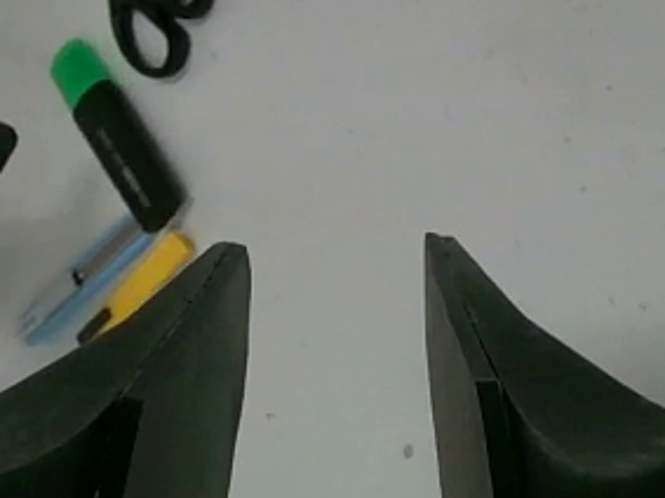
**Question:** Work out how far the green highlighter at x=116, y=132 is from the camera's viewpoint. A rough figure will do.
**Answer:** 0.40 metres

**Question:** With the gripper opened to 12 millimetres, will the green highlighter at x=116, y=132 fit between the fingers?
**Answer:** no

